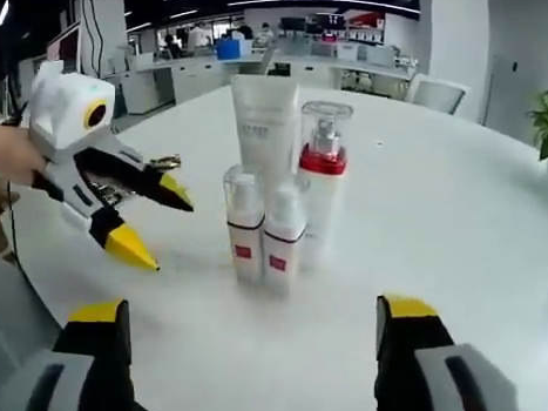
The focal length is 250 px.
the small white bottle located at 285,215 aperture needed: 1 inch
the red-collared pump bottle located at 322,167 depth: 7 inches
